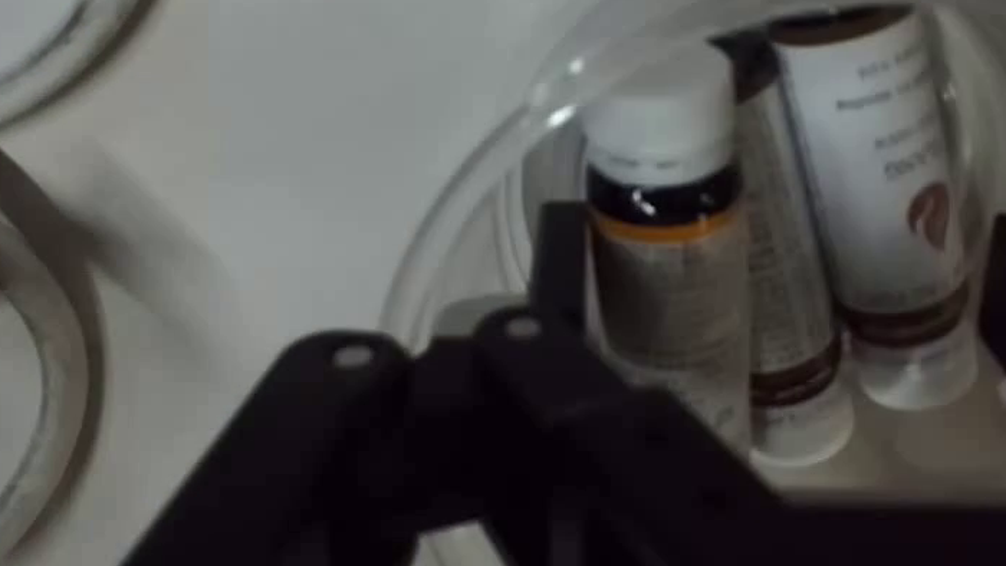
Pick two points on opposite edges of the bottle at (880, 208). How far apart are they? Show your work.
Real size ≈ 2.2 cm
Edges: (818, 223), (953, 191)
Size in the image = √((953 - 818)² + (223 - 191)²) = 139 px
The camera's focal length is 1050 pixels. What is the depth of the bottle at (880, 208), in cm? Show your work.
Distance = focal length · real size / size in the image = 1050 · 2.2 / 139 = 16.6 cm
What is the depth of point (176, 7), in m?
0.183
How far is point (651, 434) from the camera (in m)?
0.095
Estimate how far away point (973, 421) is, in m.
0.216
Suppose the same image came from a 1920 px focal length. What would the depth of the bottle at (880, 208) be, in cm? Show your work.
Distance = focal length · real size / size in the image = 1920 · 2.2 / 139 = 30.4 cm
